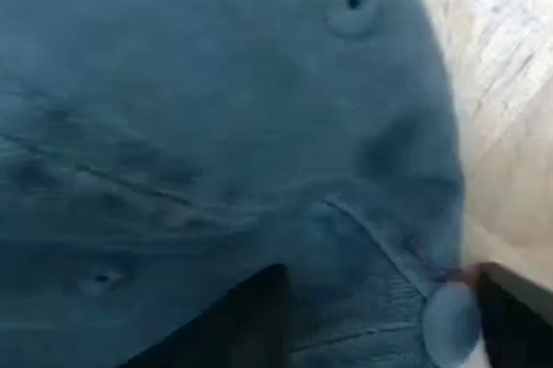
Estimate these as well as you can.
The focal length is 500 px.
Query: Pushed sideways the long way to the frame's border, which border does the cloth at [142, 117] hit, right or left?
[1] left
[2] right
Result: [2] right
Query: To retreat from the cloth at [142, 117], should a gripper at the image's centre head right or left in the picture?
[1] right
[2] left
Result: [1] right
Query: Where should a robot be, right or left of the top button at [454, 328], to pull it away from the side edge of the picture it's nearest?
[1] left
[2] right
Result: [1] left
